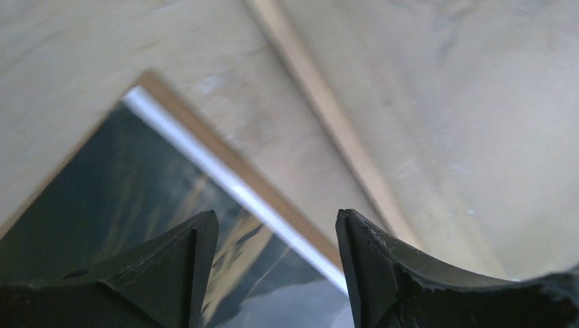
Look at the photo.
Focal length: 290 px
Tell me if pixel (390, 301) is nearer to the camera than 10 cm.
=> yep
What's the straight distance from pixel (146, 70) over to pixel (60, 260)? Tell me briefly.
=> As the crow flies, pixel (146, 70) to pixel (60, 260) is 19 cm.
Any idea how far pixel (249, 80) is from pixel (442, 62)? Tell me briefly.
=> The 3D distance between pixel (249, 80) and pixel (442, 62) comes to 16 cm.
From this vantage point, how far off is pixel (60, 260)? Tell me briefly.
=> Along the camera's viewing axis, pixel (60, 260) is 26 cm out.
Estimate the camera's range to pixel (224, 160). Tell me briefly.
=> The z-distance from the camera to pixel (224, 160) is 25 cm.
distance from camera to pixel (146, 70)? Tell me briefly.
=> From the lens, pixel (146, 70) is about 23 cm away.
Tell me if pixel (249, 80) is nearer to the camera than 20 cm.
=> nope
